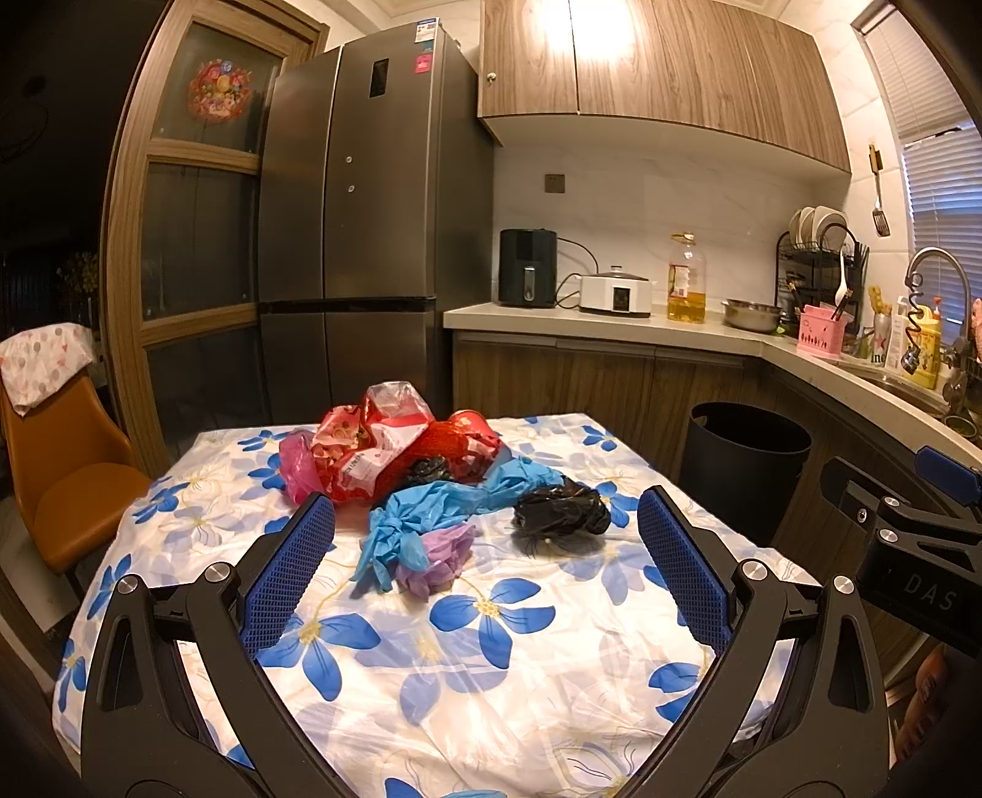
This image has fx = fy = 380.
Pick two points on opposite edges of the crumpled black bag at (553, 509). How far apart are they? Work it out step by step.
True size ≈ 8.8 cm
Opposite edges: (514, 515), (605, 502)
Size in the image = √((605 - 514)² + (515 - 502)²) = 92 px
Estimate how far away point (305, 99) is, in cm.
89.4
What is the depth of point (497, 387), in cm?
115.6
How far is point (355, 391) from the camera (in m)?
1.14
